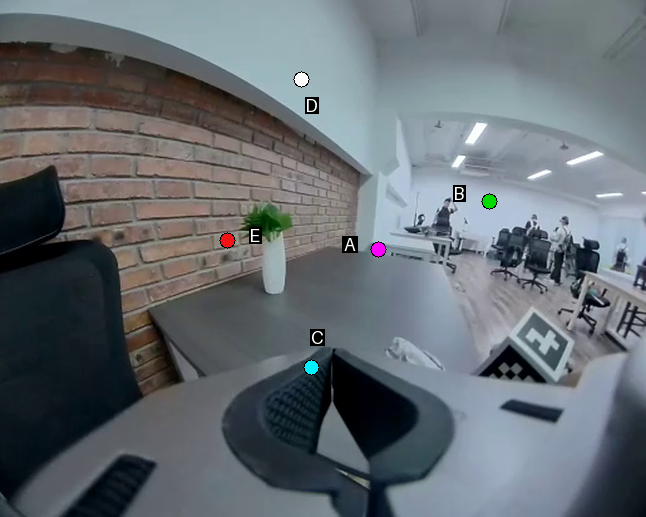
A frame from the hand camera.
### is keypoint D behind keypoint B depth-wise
No.

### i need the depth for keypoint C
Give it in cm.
8.7 centimetres or so.

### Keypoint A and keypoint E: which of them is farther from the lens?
Keypoint A is the farther one.

